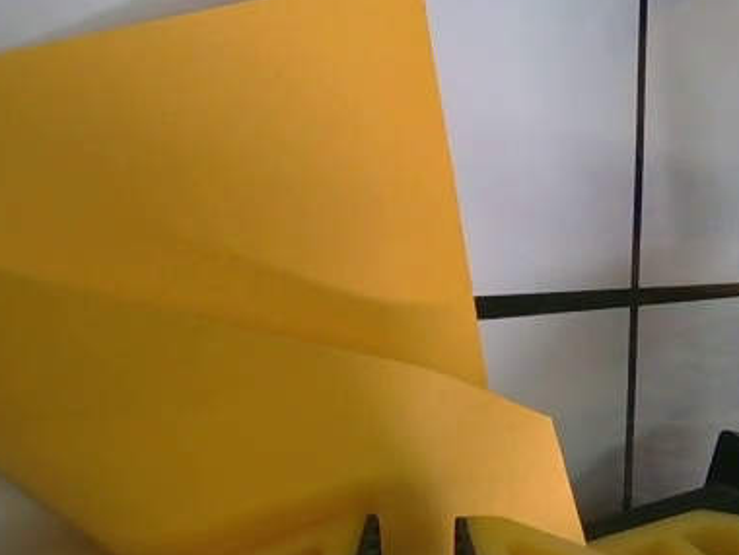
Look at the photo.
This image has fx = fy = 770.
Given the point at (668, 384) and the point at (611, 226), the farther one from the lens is the point at (668, 384).
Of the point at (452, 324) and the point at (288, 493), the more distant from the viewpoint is the point at (452, 324).
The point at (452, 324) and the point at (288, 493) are 4 centimeters apart.
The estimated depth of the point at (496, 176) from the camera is 13 centimeters.
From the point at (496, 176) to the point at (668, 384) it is 8 centimeters.
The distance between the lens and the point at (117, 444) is 8 centimeters.
